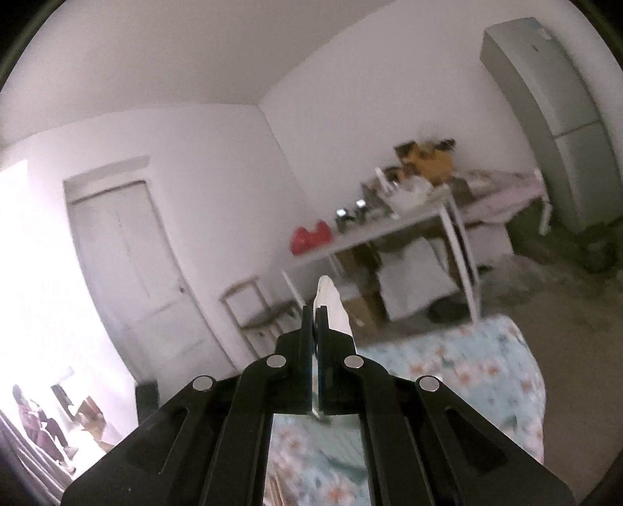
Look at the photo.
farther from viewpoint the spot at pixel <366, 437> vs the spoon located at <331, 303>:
The spoon located at <331, 303>.
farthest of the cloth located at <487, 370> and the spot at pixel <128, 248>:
The spot at pixel <128, 248>.
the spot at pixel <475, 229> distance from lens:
148 centimetres.
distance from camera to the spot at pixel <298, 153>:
262 centimetres.
